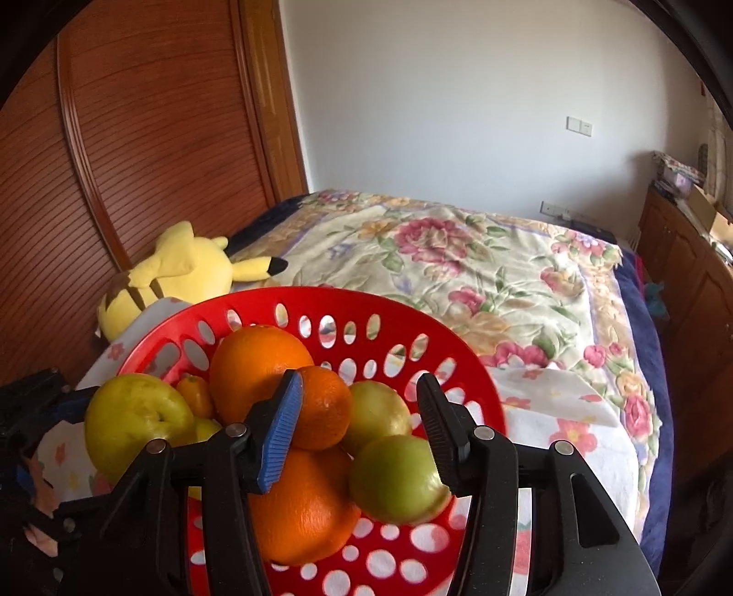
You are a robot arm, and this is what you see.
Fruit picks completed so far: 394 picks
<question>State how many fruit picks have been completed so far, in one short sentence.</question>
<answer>So far, 394 picks have been completed.</answer>
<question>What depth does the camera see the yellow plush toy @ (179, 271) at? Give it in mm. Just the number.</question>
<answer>563</answer>
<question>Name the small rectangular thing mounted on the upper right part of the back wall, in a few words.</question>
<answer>A white wall switch plate</answer>
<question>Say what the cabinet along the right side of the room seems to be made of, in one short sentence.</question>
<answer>The cabinet seems to be made of brown wood.</answer>
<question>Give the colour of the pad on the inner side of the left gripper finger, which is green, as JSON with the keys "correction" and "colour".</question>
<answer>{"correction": "The pad is not green", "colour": "blue"}</answer>
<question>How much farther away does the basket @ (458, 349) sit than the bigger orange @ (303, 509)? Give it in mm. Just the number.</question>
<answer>45</answer>
